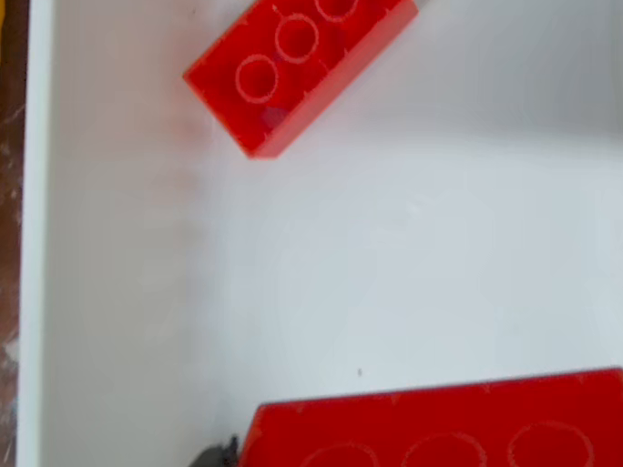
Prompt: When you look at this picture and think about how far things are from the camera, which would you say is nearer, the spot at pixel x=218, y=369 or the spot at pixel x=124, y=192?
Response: the spot at pixel x=124, y=192

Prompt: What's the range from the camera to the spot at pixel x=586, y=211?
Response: 17.8 centimeters

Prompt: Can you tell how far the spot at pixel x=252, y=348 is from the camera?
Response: 21.2 centimeters

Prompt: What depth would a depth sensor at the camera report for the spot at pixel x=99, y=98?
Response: 16.5 centimeters

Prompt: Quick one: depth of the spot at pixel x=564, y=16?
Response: 17.3 centimeters

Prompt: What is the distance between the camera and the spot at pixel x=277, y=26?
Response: 17.8 centimeters

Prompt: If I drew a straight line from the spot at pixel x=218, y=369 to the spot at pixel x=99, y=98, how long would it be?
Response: 9.0 centimeters

